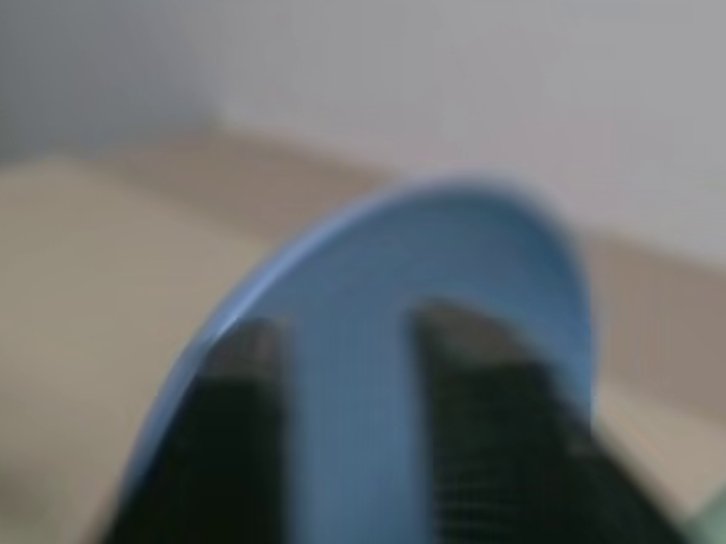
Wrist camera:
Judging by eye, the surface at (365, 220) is 8.6 inches from the camera.
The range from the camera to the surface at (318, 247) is 8.0 inches.
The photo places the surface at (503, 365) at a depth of 3.1 inches.
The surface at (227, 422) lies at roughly 2.8 inches from the camera.
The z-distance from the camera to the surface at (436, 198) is 9.5 inches.
